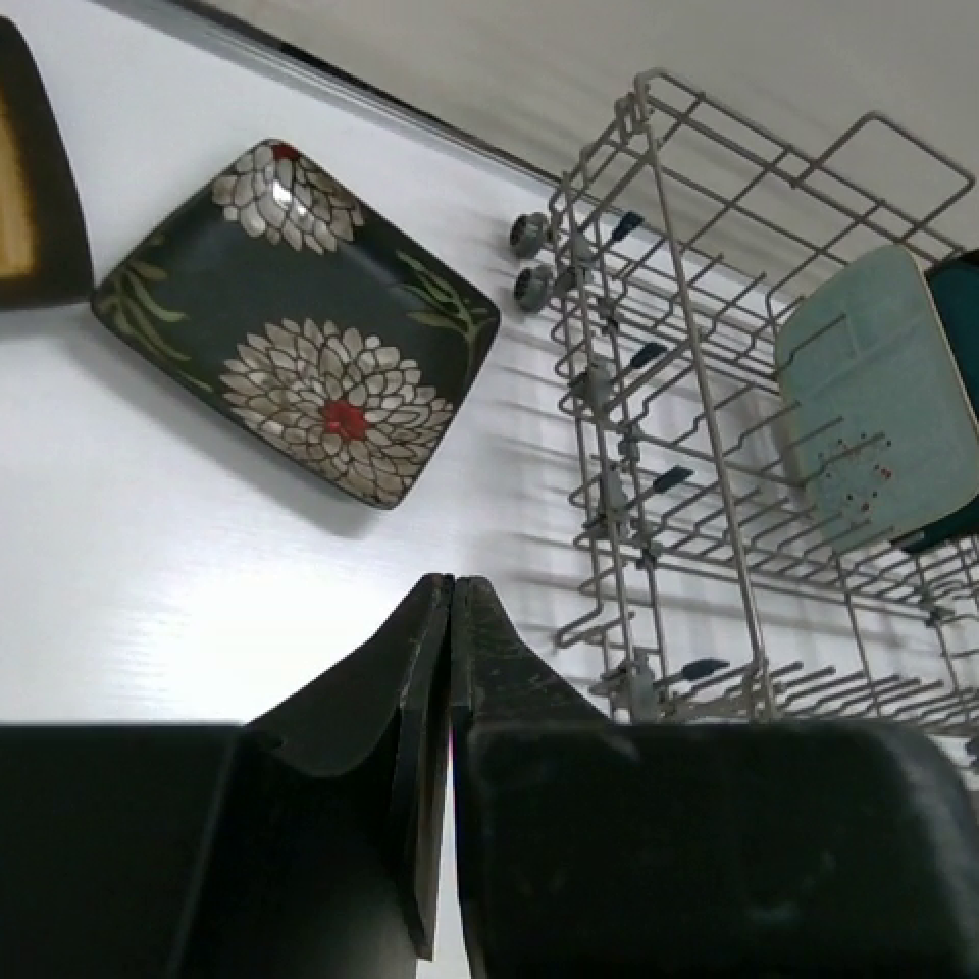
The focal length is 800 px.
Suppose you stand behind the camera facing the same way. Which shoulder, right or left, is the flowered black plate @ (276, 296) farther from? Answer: right
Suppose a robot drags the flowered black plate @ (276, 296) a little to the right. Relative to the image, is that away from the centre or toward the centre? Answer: toward the centre
